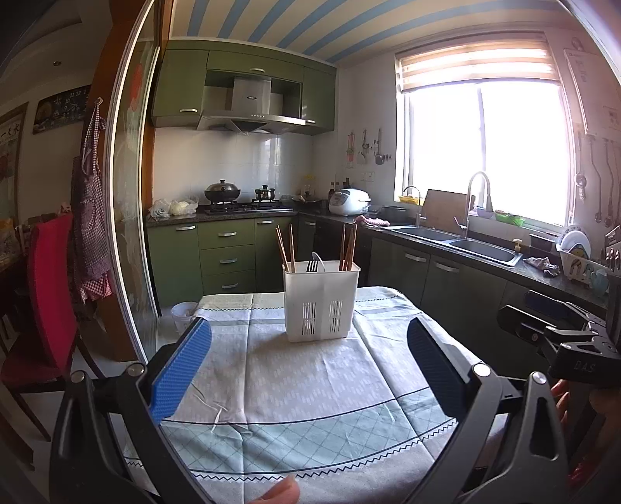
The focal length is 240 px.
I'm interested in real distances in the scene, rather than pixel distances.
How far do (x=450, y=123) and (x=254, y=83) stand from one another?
5.669ft

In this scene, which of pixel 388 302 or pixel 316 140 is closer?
pixel 388 302

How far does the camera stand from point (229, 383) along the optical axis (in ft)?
1.13

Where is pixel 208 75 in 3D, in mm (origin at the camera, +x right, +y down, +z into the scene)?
(-896, -1594, 1551)

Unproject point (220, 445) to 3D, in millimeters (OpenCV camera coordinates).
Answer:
(-116, 253, 223)

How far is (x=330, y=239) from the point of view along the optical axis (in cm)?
171.4

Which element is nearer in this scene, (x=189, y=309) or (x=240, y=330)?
(x=240, y=330)

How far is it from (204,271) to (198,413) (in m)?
1.67

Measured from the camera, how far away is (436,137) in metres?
1.52

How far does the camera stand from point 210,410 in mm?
281

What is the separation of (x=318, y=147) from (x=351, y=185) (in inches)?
27.57

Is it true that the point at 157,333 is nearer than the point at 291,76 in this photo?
Yes

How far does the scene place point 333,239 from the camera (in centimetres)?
168.3

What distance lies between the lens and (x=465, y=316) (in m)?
0.88

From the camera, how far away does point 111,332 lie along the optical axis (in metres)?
1.02

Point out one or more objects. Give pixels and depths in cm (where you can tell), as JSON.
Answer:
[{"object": "tablecloth", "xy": [294, 387], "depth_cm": 35.0}, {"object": "white caddy", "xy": [321, 304], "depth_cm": 45.4}, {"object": "fork", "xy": [312, 267]}]

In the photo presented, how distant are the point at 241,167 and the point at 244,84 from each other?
2.805ft

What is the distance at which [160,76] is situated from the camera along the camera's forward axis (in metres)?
1.24
